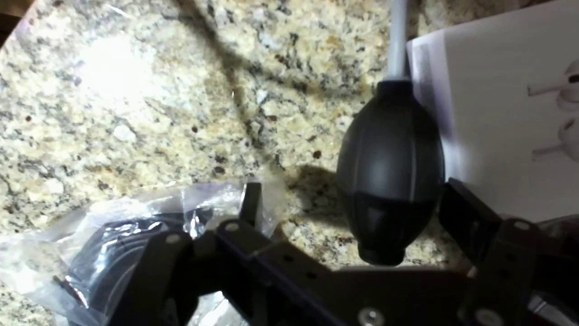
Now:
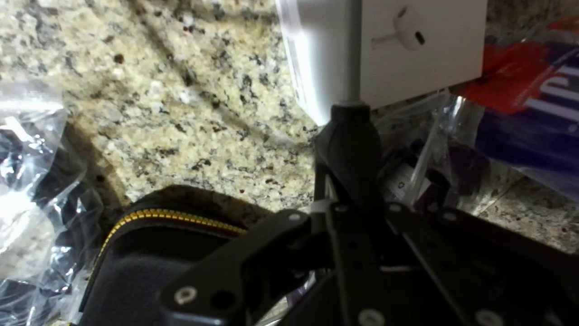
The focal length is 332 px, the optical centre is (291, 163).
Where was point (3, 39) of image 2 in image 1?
[233, 141]
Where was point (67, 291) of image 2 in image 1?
out of view
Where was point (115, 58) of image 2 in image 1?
[314, 153]
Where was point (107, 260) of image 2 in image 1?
out of view
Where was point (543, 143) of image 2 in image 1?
out of view
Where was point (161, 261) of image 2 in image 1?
out of view
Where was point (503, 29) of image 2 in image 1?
out of view
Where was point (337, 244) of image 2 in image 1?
on the gripper
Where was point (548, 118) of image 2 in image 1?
out of view
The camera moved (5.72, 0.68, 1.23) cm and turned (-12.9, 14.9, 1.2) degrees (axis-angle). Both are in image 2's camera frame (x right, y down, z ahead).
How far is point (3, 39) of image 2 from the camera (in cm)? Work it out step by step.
Match in image 1: (233, 141)
Lens distortion: small
With the camera's turn undone = (233, 141) rotated by (12.9, -14.9, -1.2) degrees = (131, 60)
Parallax in x = 131 - 3 = 128 px
Pixels from centre = 131 - 291 = -160 px
Depth = (focal length * move right - pixels from centre * move ahead) / parallax = (332 * 5.72 - (-160) * 1.23) / 128 = (1899.04 - (-196.8)) / 128 = 2095.84 / 128 = 16.4 cm
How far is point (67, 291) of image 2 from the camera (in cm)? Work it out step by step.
Match in image 1: out of view, so can't triangulate
Depth by eye: about 19.2 cm
